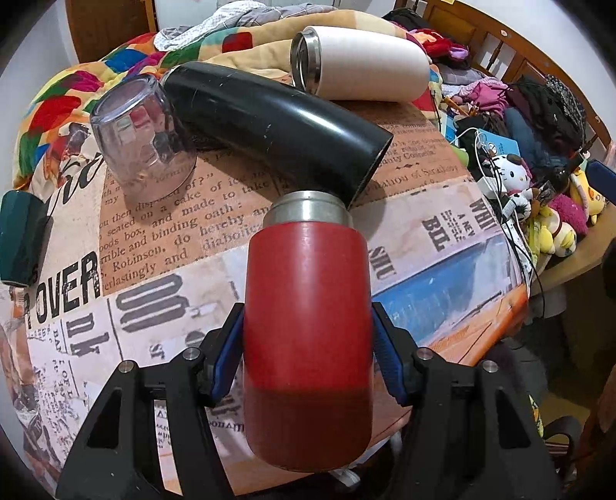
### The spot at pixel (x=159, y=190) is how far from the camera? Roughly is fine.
15 cm

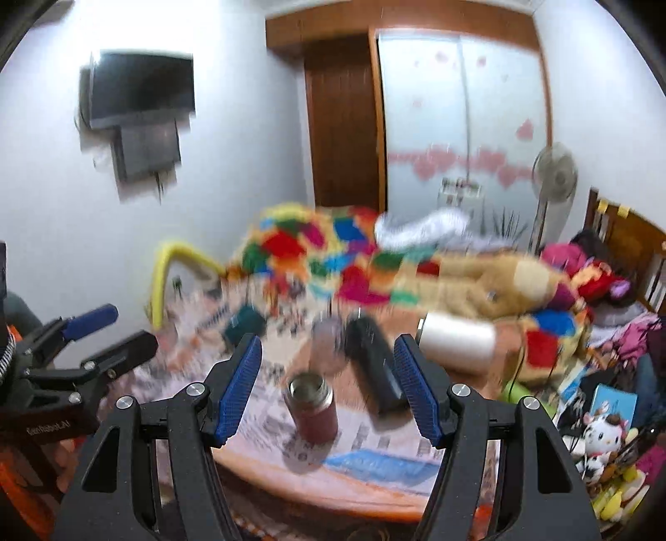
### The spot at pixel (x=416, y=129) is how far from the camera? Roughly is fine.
179 cm

